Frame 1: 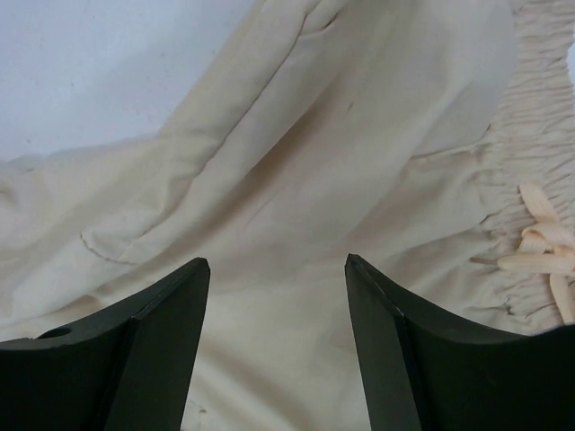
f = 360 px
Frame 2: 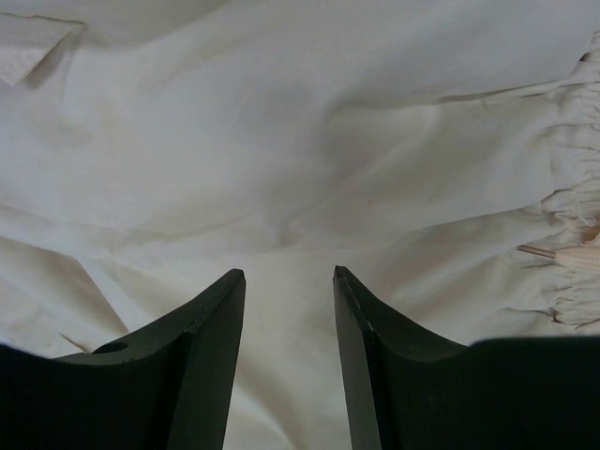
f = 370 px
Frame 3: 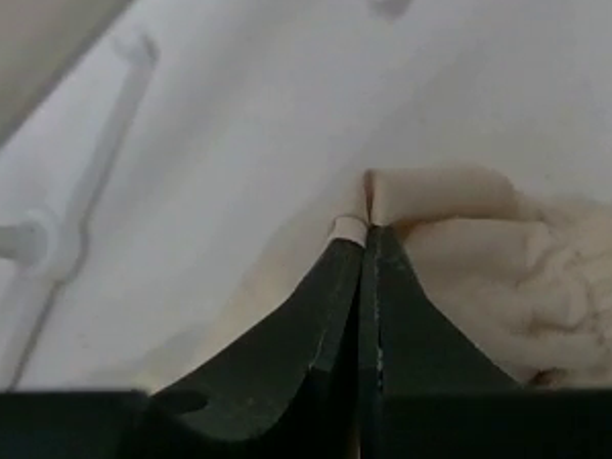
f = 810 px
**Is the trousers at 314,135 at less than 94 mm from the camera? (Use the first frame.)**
no

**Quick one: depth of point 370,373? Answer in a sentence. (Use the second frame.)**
The camera depth at point 370,373 is 63 mm.

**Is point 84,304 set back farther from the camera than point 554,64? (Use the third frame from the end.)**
yes

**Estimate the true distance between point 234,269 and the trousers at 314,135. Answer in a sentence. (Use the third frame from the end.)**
Going straight from point 234,269 to the trousers at 314,135 covers 120 mm.

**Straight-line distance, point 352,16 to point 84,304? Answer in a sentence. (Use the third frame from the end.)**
As the crow flies, point 352,16 to point 84,304 is 315 mm.

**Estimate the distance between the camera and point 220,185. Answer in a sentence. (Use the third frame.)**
The estimated depth of point 220,185 from the camera is 580 mm.

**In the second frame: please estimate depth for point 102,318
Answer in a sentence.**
Along the camera's viewing axis, point 102,318 is 303 mm out.

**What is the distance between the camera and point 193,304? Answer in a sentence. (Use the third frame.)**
Point 193,304 is at a depth of 589 mm.

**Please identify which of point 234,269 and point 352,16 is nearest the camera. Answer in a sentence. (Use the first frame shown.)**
Looking at point 234,269 and point 352,16, what sits nearer the lens is point 352,16.

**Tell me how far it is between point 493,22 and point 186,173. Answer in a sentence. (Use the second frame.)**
The 3D distance between point 493,22 and point 186,173 comes to 177 mm.

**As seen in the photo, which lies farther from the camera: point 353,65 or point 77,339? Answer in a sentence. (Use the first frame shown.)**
Between point 353,65 and point 77,339, the greater distance from the camera belongs to point 353,65.

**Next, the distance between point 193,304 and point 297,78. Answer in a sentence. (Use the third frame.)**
The estimated distance from point 297,78 to point 193,304 is 176 mm.

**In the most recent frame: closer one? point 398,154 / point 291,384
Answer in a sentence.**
For point 398,154 versus point 291,384, closer to the camera is point 291,384.

